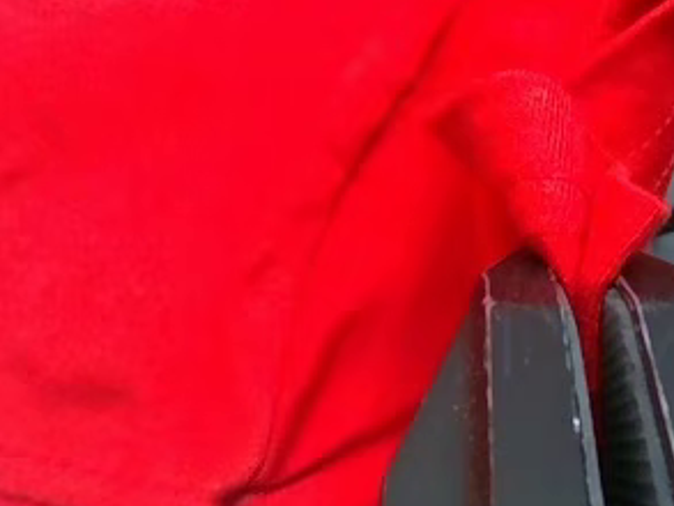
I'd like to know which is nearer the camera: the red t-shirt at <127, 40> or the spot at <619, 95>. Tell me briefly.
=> Closer: the spot at <619, 95>
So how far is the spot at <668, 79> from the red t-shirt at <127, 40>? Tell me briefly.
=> ~8.3 centimeters
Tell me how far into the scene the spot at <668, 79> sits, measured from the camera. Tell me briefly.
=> Maybe 10.1 centimeters.
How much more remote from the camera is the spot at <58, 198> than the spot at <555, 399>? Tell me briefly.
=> Roughly 6.6 centimeters.
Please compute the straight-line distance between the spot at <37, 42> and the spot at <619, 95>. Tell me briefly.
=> Approximately 8.7 centimeters.
